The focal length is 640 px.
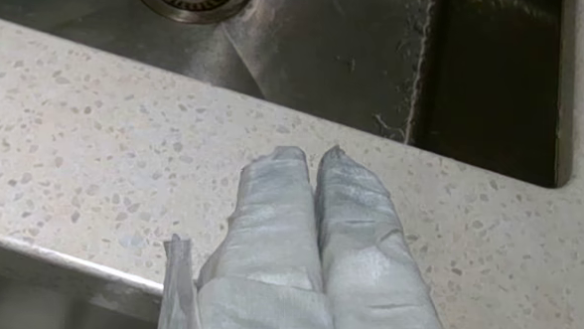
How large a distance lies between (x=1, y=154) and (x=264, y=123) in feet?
0.358

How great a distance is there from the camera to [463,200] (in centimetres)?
28.0

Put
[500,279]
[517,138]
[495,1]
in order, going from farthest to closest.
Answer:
[495,1] → [517,138] → [500,279]

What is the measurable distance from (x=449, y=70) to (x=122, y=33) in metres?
0.284

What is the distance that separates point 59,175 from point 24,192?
1.5cm

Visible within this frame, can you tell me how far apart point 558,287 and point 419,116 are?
0.316 m

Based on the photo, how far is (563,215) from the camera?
28.7 centimetres

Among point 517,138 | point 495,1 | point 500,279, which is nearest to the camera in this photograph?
point 500,279

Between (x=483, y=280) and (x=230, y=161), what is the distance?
0.374 ft

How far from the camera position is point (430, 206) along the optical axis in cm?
27.5

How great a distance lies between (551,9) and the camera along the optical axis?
1.250ft

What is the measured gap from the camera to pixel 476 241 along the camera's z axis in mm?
271

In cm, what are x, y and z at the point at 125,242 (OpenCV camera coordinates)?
(-6.4, 3.0, 24.1)

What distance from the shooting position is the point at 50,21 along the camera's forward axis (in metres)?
0.555

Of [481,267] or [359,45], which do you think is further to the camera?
[359,45]

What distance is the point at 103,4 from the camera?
576mm

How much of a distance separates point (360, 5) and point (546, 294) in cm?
42.4

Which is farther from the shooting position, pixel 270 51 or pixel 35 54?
pixel 270 51

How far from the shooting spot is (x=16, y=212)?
0.238 m

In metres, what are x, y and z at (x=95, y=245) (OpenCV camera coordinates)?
(-0.075, 0.031, 0.238)

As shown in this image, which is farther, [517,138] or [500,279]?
[517,138]

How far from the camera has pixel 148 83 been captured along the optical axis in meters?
0.278

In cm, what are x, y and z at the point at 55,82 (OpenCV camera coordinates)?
(-10.1, -3.5, 26.9)
